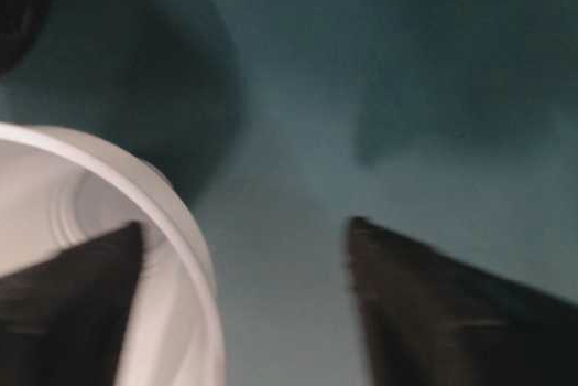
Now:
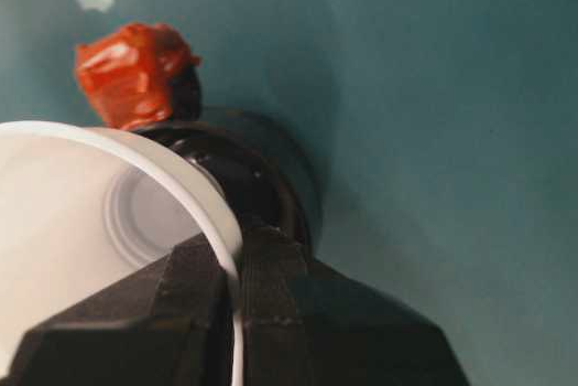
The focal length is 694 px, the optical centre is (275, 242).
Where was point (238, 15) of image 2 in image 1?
out of view
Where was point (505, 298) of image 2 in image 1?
[328, 67]
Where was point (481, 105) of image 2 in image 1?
out of view
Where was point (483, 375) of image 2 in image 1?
[314, 183]
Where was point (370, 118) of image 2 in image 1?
out of view
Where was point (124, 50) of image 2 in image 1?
out of view
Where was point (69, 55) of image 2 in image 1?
out of view
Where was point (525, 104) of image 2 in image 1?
out of view
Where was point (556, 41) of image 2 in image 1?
out of view
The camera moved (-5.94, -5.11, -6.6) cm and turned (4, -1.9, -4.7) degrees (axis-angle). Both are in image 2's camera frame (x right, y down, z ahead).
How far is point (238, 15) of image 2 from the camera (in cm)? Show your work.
Match in image 1: out of view, so can't triangulate
Depth: about 23.3 cm
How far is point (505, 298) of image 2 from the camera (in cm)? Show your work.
Match in image 1: (328, 67)
Lens distortion: small
Without the rotation = (328, 67) rotated by (-4, 1.9, 4.7) degrees = (362, 123)
Disparity in y = 123 - 298 = -175 px
Pixels from centre = 123 - 242 = -119 px
Depth = (focal length * move down - pixels from centre * move ahead) / disparity = (694 * (-5.11) - (-119) * (-6.6)) / (-175) = (-3546.34 - 785.4) / (-175) = -4331.74 / (-175) = 24.8 cm
